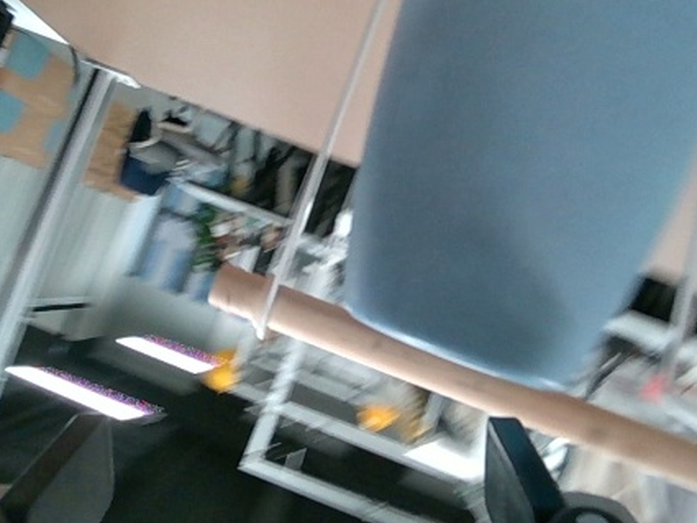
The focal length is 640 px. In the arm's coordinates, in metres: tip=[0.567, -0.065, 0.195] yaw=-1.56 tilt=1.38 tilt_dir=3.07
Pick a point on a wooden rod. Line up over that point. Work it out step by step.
Wooden rod: at (696, 453)
Going straight down, the gripper lands: above the picture
Error right in the picture ≈ 0.111 m
Error up in the picture ≈ -0.023 m
Picture right, in the arm's axes = (cos(yaw), sin(yaw)) = (cos(-1.56), sin(-1.56)) = (0.011, -1.000)
Picture up, in the arm's axes = (-sin(yaw), cos(yaw)) = (1.000, 0.011)
Move = error right × picture right + error up × picture up = 0.111 × (0.011, -1.000) + (-0.023) × (1.000, 0.011) = (-0.022, -0.111) m
Target = tip + move = (0.567, -0.065) + (-0.022, -0.111) = (0.545, -0.176) m
Length of the move = √((-0.022)² + (-0.111)²) = 0.113 m
Already lined up (within 0.02 m)? 0.113 ≥ 0.02, so no
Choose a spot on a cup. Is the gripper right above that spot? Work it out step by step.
Cup: at (563, 94)
Going straight down, the gripper lands: above the picture
Error right in the picture ≈ 0.023 m
Error up in the picture ≈ 0.054 m, after correcting for the viewing angle (in raw pixels, the point is below the landing spot)
Picture right, in the arm's axes = (cos(yaw), sin(yaw)) = (cos(-1.56), sin(-1.56)) = (0.011, -1.000)
Picture up, in the arm's axes = (-sin(yaw), cos(yaw)) = (1.000, 0.011)
Move = error right × picture right + error up × picture up = 0.023 × (0.011, -1.000) + 0.054 × (1.000, 0.011) = (0.054, -0.022) m
Target = tip + move = (0.567, -0.065) + (0.054, -0.022) = (0.621, -0.087) m
Length of the move = √(0.054² + (-0.022)²) = 0.058 m
Lined up (within 0.02 m)? 0.058 ≥ 0.02, so no
